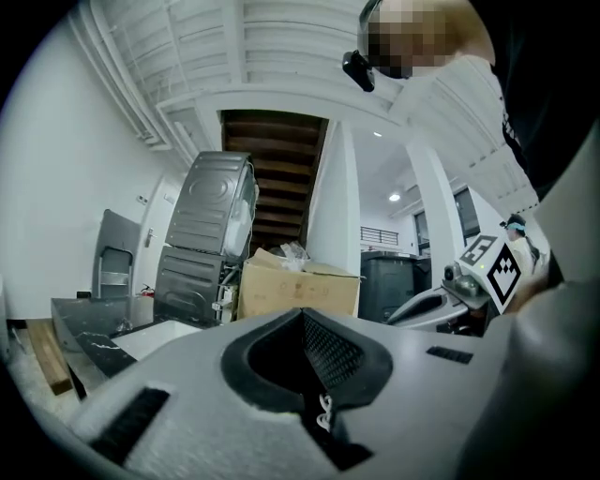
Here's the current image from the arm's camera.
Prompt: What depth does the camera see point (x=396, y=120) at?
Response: Approximately 108.4 cm

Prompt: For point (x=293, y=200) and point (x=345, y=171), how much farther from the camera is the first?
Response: Approximately 114.4 cm

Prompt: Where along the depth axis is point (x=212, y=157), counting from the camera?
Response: Approximately 100.0 cm

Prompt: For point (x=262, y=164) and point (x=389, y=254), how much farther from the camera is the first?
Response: Approximately 78.3 cm

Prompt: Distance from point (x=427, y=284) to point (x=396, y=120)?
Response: Approximately 174.2 cm

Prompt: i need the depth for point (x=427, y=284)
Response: Approximately 106.2 cm

